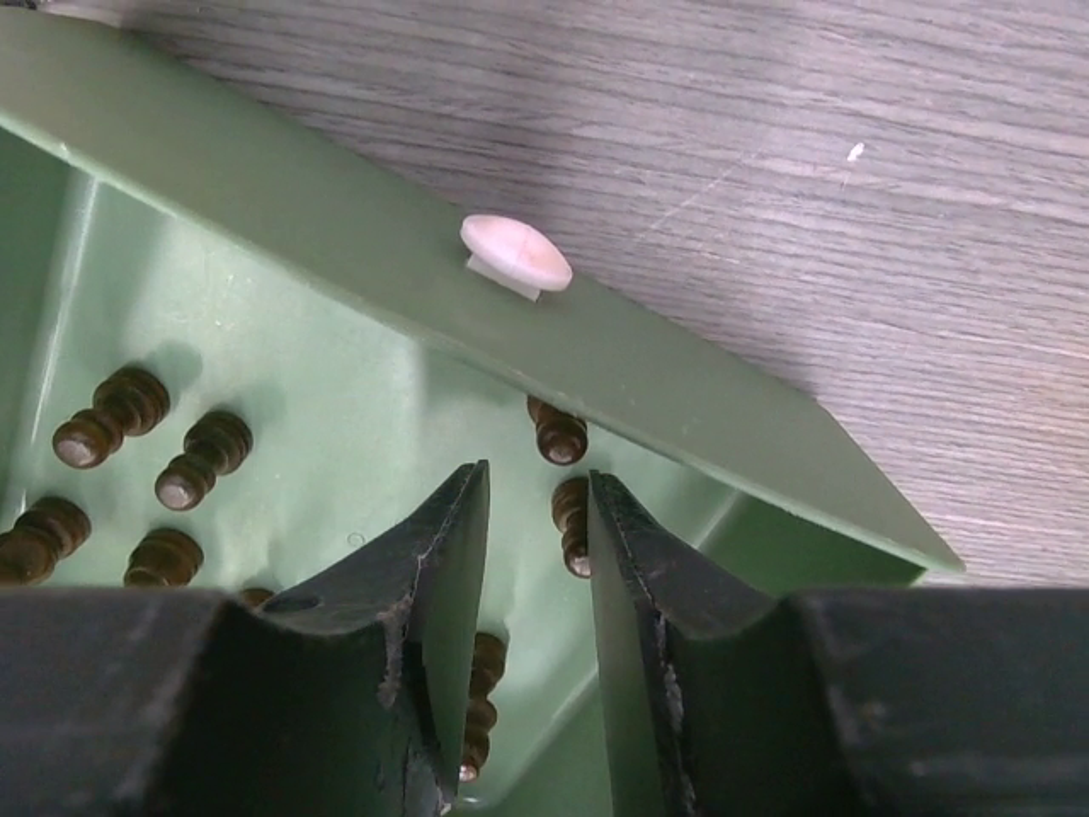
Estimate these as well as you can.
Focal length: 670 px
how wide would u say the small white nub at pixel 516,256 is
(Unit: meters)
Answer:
About 0.011 m.
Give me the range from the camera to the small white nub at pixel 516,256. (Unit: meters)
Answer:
About 0.110 m.
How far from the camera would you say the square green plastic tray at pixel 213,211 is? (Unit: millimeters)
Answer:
About 83 mm.
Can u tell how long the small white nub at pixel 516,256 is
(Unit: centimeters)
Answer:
About 2.0 cm.
